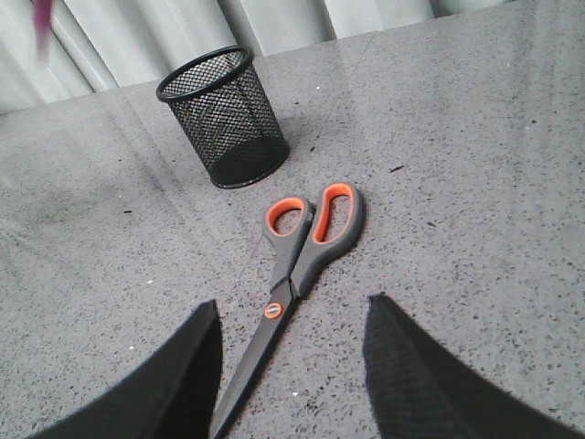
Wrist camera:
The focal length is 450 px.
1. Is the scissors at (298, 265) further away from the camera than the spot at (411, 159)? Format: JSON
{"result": false}
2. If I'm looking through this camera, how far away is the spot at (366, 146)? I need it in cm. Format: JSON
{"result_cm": 38.8}
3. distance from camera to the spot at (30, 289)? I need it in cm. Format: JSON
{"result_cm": 39.2}
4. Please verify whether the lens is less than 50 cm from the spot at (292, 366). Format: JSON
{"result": true}
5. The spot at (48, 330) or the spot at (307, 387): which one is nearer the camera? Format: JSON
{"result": "spot at (307, 387)"}
